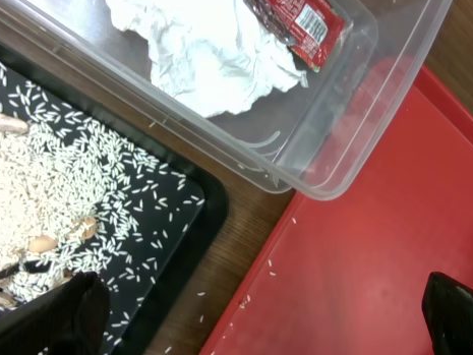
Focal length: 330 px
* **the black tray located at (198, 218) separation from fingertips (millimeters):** 178
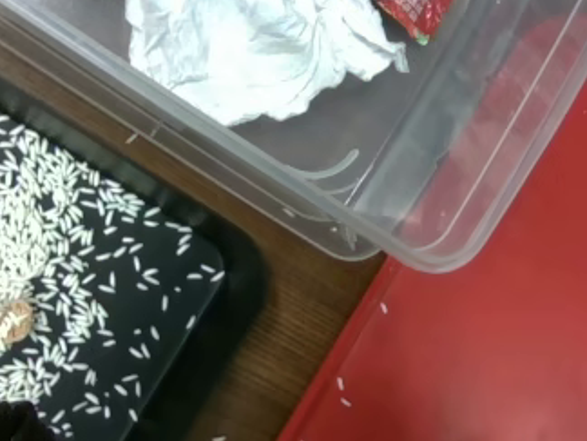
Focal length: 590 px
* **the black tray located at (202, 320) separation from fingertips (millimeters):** 180
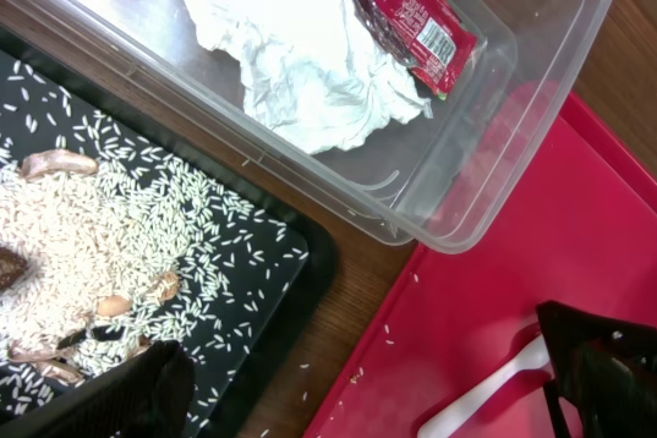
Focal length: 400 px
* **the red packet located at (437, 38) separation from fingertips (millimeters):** 239
